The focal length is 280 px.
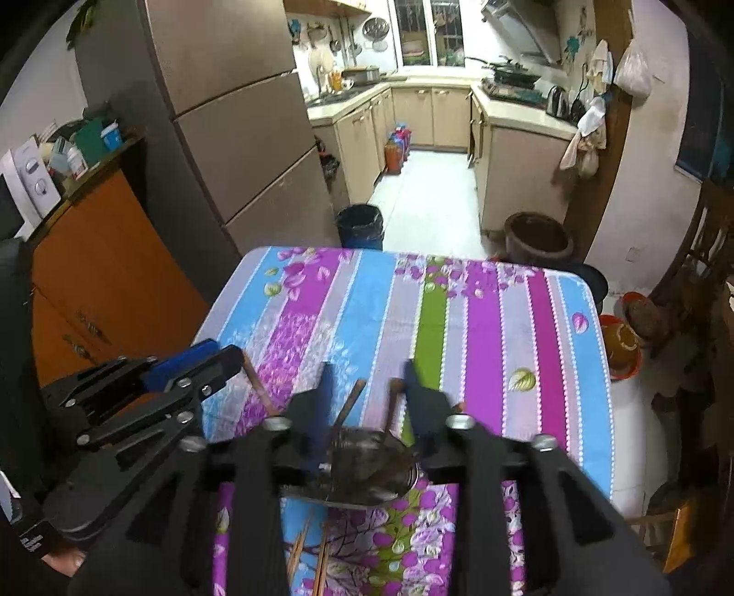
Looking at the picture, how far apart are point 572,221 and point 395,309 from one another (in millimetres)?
1415

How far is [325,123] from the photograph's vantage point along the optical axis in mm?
1296

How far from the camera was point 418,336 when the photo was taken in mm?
443

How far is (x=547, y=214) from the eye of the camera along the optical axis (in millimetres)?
1345

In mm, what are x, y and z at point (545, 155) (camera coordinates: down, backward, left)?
(-745, -1075, -891)

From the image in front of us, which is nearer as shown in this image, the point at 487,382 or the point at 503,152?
the point at 487,382

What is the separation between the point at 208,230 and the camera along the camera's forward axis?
0.759m

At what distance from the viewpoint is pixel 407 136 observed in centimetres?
237.6

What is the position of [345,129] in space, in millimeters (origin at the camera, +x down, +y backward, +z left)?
(-1018, -1421, 140)

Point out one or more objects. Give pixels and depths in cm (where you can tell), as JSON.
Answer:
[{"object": "holder", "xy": [367, 463], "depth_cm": 20.9}, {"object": "orange cabinet", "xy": [106, 275]}]

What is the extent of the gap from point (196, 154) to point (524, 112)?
5.224 feet

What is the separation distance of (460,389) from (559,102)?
1.698 meters

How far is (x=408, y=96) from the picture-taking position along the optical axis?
2.193m

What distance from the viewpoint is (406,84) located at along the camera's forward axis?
2.108 m

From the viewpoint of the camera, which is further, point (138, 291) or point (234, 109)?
point (138, 291)

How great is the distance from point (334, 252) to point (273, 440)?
0.545 m

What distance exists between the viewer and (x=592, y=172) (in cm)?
85.7

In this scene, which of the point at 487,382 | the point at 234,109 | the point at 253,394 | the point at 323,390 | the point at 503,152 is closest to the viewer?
the point at 323,390
